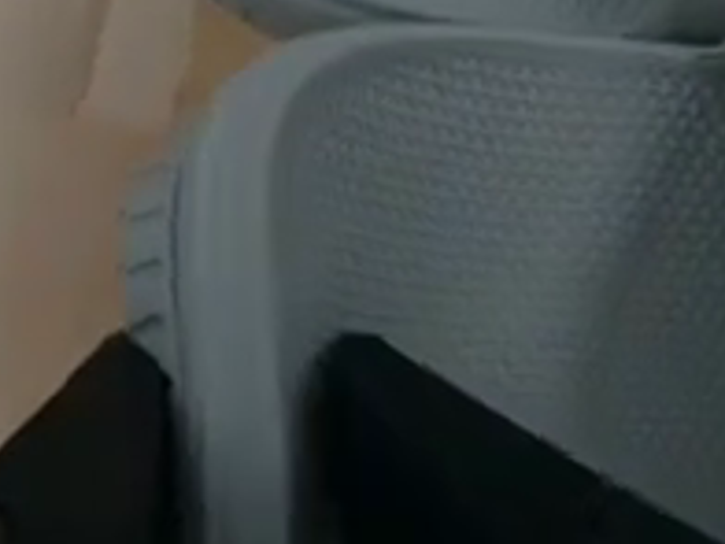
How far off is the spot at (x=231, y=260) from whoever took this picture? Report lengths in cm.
9.8 centimeters.
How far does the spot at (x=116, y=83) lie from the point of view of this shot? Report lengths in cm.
29.2 centimeters.
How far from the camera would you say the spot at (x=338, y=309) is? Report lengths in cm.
11.7 centimeters.
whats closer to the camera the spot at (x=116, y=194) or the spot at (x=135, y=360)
The spot at (x=135, y=360).
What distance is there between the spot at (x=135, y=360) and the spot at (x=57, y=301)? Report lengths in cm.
20.2 centimeters.
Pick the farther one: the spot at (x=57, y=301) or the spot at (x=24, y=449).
The spot at (x=57, y=301).
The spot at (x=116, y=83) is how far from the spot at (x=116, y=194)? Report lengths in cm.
2.8 centimeters.
